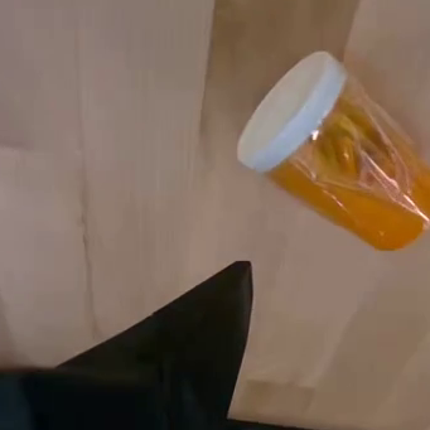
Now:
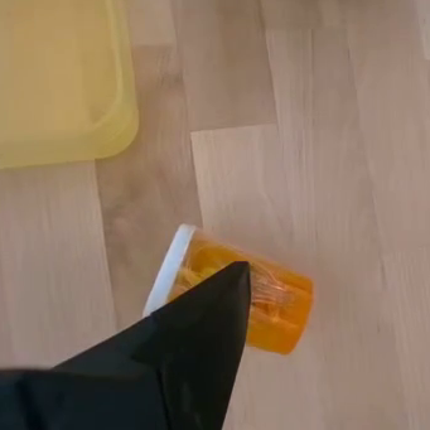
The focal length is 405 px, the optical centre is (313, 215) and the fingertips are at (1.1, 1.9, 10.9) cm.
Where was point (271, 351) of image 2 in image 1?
[367, 242]
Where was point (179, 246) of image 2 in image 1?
[321, 99]
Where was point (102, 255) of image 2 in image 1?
[204, 32]
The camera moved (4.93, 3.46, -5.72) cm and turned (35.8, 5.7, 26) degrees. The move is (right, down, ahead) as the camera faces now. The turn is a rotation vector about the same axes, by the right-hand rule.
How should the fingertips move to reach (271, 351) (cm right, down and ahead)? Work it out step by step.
Match in image 1: (367, 242)
Lens distortion: small
Corrected for the turn = (367, 242) rotated by (-35.8, -5.7, -26) degrees = (411, 508)
Parallax in y = 508 - 351 = 157 px
Pixels from centre = 508 - 215 = 293 px
Depth = (focal length * move down - pixels from centre * move ahead) / parallax = (405 * 3.46 - 293 * (-5.72)) / 157 = (1401.3 - (-1675.96)) / 157 = 3077.26 / 157 = 19.6 cm
Right of the camera = (x - centre x) * depth / focal length = (271 - 313) * 19.6 / 405 = -2.0 cm
Down from the camera = (y - centre y) * depth / focal length = (351 - 215) * 19.6 / 405 = 6.6 cm
From the fingertips = (right, down, depth) - fingertips = (-2.0, 6.6, 19.6) - (1.1, 1.9, 10.9) = (-3.1, 4.7, 8.7) cm
Would closing now pinch that exact spot? no
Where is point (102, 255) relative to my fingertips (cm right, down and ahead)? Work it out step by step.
Match in image 1: (204, 32)
Lens distortion: small
Corrected for the turn = (204, 32) rotated by (-35.8, -5.7, -26) degrees = (152, 363)
Parallax in y = 363 - 255 = 108 px
Pixels from centre = 363 - 215 = 148 px
Depth = (focal length * move down - pixels from centre * move ahead) / parallax = (405 * 3.46 - 148 * (-5.72)) / 108 = (1401.3 - (-846.56)) / 108 = 2247.86 / 108 = 20.8 cm
Right of the camera = (x - centre x) * depth / focal length = (102 - 313) * 20.8 / 405 = -10.8 cm
Down from the camera = (y - centre y) * depth / focal length = (255 - 215) * 20.8 / 405 = 2.1 cm
From the fingertips = (right, down, depth) - fingertips = (-10.8, 2.1, 20.8) - (1.1, 1.9, 10.9) = (-11.9, 0.2, 9.9) cm
Would closing now pinch that exact spot? no
